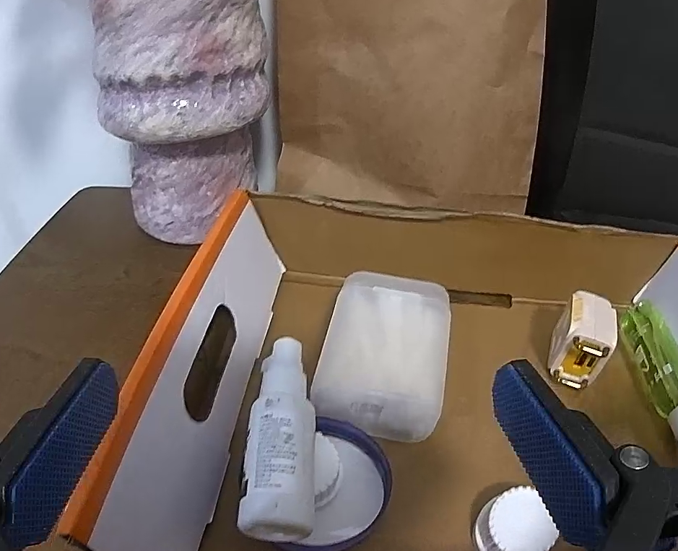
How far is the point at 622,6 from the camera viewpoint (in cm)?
20.3

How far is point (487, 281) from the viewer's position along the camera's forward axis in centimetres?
29.6

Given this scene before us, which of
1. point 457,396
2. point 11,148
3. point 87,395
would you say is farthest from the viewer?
point 11,148

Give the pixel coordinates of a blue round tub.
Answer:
[365, 495]

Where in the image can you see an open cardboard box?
(487, 235)

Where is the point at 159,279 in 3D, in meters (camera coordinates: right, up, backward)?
(-0.129, -0.005, -0.303)

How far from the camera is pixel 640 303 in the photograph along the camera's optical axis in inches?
10.30

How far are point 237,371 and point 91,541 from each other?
0.125 metres

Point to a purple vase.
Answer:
(177, 83)

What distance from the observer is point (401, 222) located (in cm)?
27.4

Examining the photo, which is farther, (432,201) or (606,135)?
(432,201)

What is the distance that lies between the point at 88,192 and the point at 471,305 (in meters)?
0.375

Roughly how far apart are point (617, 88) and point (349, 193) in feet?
0.713

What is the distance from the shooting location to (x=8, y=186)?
438 mm

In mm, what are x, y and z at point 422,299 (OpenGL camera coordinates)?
(45, -13, -236)

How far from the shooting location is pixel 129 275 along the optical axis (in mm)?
304

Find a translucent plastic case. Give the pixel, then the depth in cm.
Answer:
(384, 354), 21.3 cm

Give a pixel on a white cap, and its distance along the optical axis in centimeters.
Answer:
[515,523], 16.3 centimeters

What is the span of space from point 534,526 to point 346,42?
0.313m

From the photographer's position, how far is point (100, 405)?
0.300 feet

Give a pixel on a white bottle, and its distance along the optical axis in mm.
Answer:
(274, 445), 161 mm

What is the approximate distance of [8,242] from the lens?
19.49 inches

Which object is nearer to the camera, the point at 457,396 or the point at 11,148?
the point at 457,396
